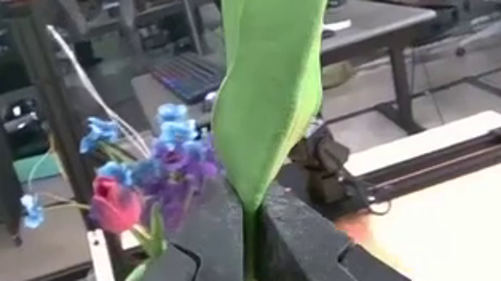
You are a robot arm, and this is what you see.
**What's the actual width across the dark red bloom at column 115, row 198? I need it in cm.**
Something like 3.9 centimeters.

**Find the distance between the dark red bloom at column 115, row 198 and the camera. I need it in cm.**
Roughly 40.5 centimeters.

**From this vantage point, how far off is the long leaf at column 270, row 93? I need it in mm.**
About 94 millimeters from the camera.

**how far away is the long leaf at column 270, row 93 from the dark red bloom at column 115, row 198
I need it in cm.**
Just about 33.0 centimeters.

